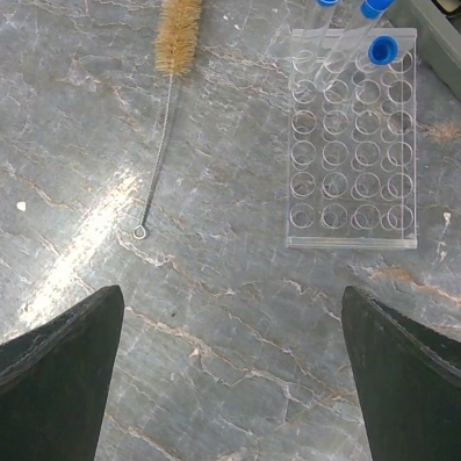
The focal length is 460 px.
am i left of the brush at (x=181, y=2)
no
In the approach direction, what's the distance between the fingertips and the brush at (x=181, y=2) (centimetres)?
23.1 centimetres
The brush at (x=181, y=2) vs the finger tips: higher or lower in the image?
higher
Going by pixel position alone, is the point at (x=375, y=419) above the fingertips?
no
